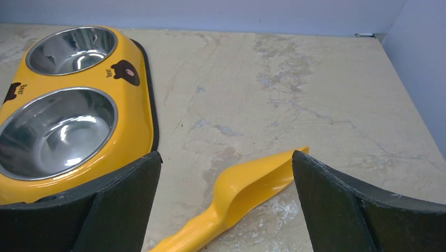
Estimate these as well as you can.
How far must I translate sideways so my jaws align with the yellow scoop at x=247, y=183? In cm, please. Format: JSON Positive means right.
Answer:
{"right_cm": 2.1}
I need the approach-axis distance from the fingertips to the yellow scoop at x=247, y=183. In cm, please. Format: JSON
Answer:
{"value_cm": 2.6}
